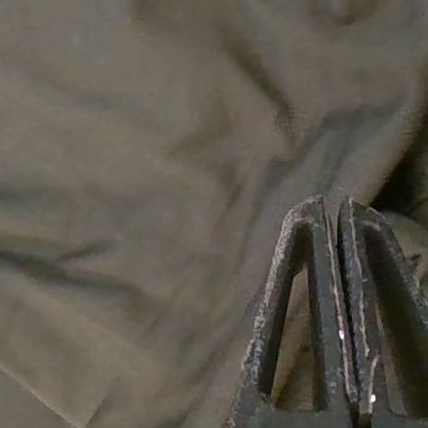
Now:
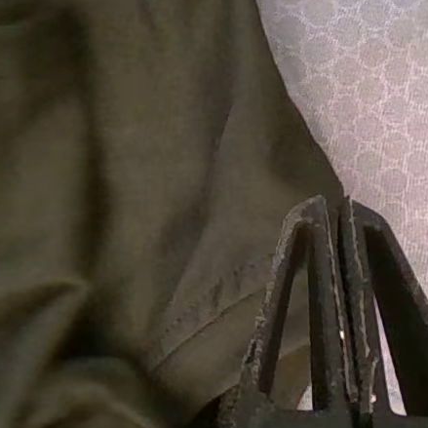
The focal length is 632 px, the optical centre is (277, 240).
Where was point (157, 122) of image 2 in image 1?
out of view
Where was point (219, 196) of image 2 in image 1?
out of view
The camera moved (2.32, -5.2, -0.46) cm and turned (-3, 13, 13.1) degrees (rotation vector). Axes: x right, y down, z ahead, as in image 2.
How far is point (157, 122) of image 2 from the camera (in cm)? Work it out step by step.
Same point in image 1: out of view, so can't triangulate
Estimated depth ~ 14.7 cm
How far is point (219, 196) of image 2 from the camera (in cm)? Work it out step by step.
Same point in image 1: out of view, so can't triangulate
Estimated depth ~ 14.5 cm
